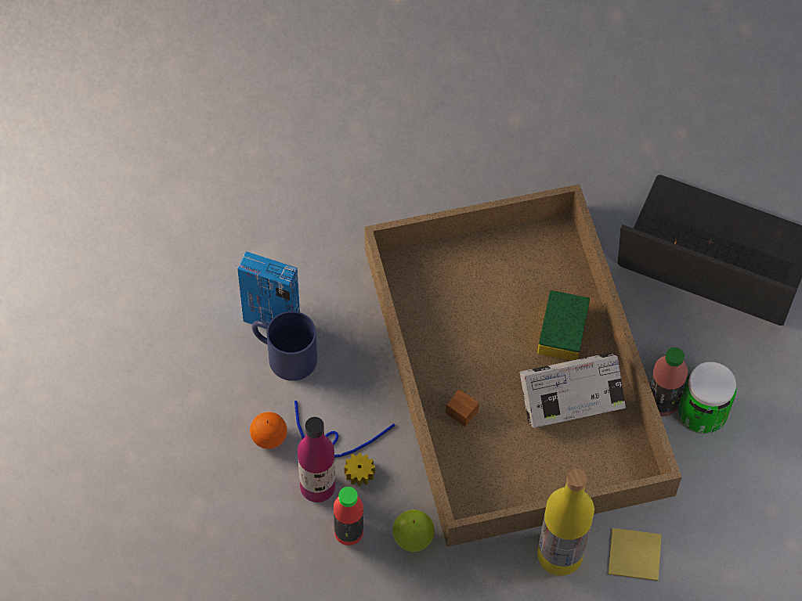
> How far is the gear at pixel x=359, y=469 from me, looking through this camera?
10.7 feet
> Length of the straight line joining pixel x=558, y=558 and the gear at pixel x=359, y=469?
1.2 feet
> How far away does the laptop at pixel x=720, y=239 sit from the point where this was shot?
11.6 feet
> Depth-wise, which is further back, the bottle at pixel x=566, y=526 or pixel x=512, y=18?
Pixel x=512, y=18
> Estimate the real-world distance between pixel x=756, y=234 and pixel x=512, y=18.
2.2 feet
